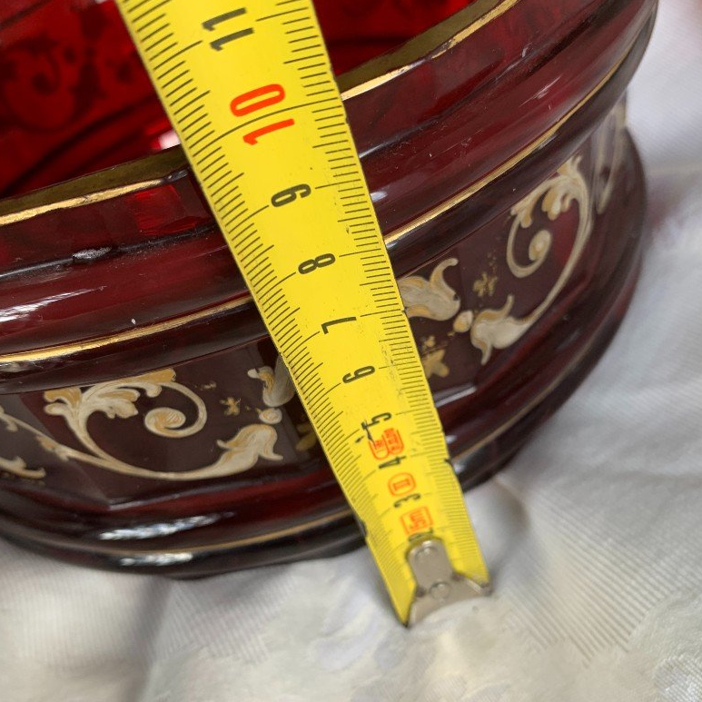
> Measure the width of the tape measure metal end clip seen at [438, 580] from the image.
Somewhere near 1.4 centimetres.
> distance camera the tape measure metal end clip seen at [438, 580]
Around 24.6 centimetres.
